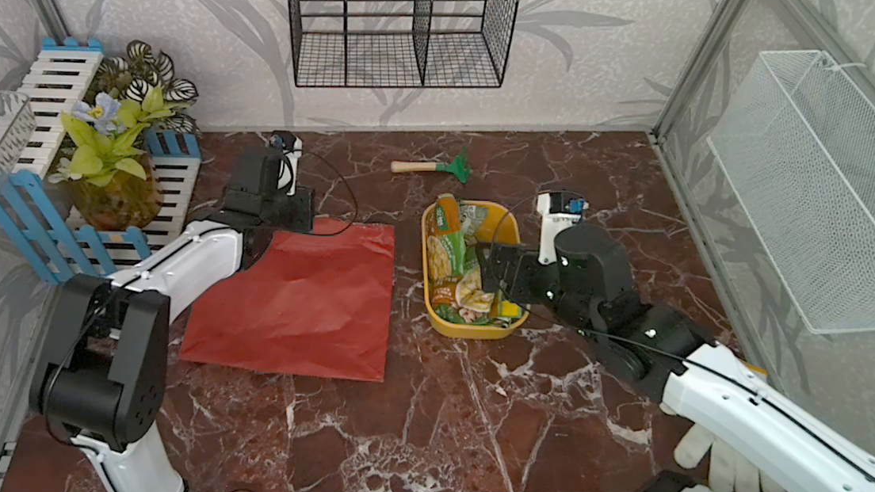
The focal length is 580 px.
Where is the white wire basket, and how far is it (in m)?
(870, 244), 0.630 m
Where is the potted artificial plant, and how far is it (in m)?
(113, 165), 0.850 m
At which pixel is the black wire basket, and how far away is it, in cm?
(358, 17), 106.1 cm
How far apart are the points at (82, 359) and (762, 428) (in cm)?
56.9
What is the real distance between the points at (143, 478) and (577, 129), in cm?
106.4
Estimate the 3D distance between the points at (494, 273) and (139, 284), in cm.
41.0
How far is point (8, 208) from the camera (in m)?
0.846
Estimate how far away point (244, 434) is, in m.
0.845
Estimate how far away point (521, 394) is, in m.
0.882
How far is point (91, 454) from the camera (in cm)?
53.4
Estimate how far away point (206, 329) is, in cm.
92.5
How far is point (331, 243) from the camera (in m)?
0.987
